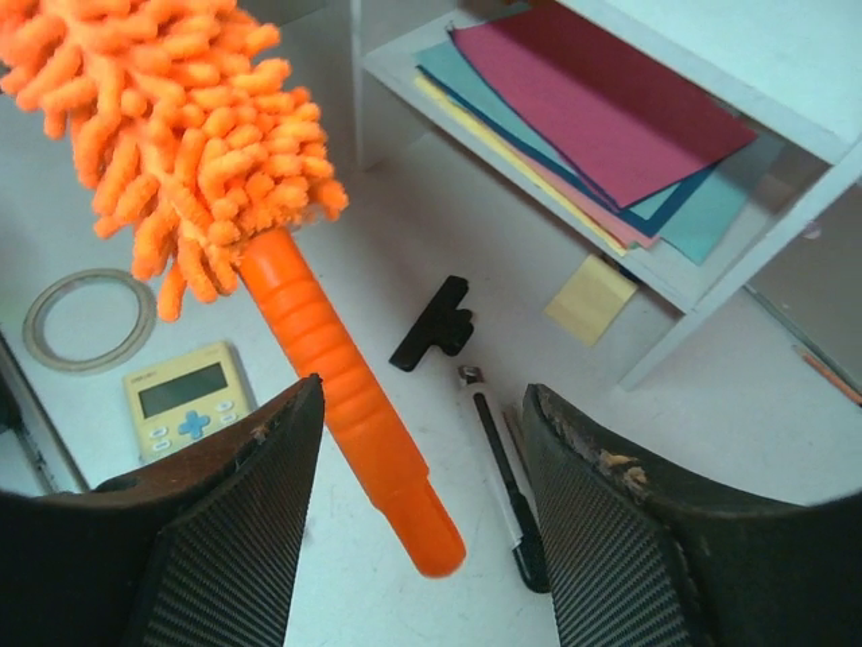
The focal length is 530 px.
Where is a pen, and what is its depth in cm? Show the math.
Position in the image: (528, 551)
Edges: (471, 367), (541, 591)
Size in the image = √((541 - 471)² + (591 - 367)²) = 235 px
Actual size ≈ 16.5 cm
Distance from the camera = focal length × actual size / size in the image = 530 × 16.5 / 235 = 37.2 cm
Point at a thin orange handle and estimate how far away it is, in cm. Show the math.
Position in the image: (379, 448)
Edges: (255, 238), (451, 572)
Size in the image = √((451 - 255)² + (572 - 238)²) = 387 px
Actual size ≈ 13.1 cm
Distance from the camera = focal length × actual size / size in the image = 530 × 13.1 / 387 = 17.9 cm
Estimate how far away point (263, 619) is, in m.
0.10
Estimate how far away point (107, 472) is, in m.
0.37
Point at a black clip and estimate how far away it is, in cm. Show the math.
Position in the image: (445, 326)
Edges: (420, 315), (462, 346)
Size in the image = √((462 - 420)² + (346 - 315)²) = 52 px
Actual size ≈ 4.4 cm
Distance from the camera = focal length × actual size / size in the image = 530 × 4.4 / 52 = 44.8 cm
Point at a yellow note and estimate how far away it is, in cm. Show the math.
Position in the image: (590, 299)
Edges: (567, 281), (613, 317)
Size in the image = √((613 - 567)² + (317 - 281)²) = 58 px
Actual size ≈ 5.0 cm
Distance from the camera = focal length × actual size / size in the image = 530 × 5.0 / 58 = 45.7 cm
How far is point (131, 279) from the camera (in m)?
0.44
